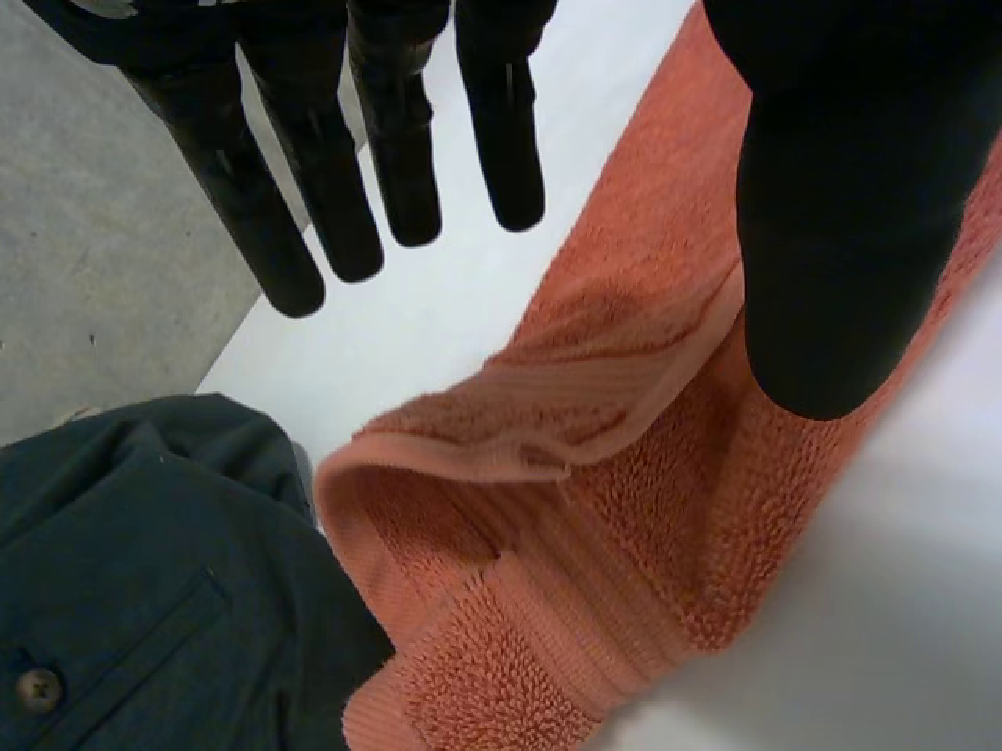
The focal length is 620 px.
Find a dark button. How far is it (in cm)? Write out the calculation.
Location: (39, 687)
Edges: (39, 668), (39, 714)
Apparent size = 714 − 668 = 46 px
Real size ≈ 1.4 cm
Depth = focal length × real size / apparent size = 620 × 1.4 / 46 = 18.9 cm
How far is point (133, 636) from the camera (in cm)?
20.9
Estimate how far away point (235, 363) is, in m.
0.562
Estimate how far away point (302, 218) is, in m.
0.651
